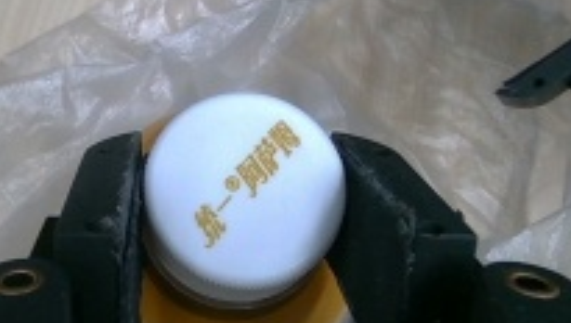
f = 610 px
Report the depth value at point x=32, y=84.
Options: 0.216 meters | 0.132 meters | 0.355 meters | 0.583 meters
0.216 meters
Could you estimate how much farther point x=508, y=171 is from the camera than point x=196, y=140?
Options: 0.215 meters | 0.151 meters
0.215 meters
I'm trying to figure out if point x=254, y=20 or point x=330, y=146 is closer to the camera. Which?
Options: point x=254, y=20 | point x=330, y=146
point x=330, y=146
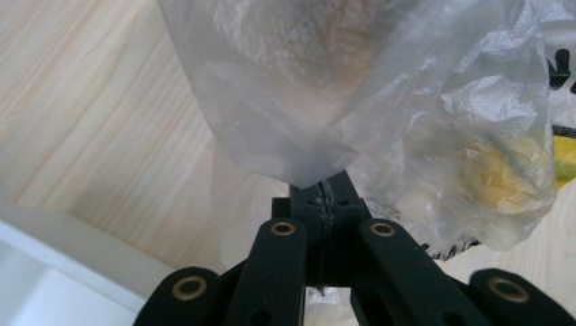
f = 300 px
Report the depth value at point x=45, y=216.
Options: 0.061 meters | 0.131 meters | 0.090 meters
0.131 meters
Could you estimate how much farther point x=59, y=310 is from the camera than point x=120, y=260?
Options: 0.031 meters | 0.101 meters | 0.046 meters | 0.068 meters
0.046 meters
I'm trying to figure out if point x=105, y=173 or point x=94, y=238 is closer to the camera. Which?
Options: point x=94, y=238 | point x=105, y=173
point x=94, y=238
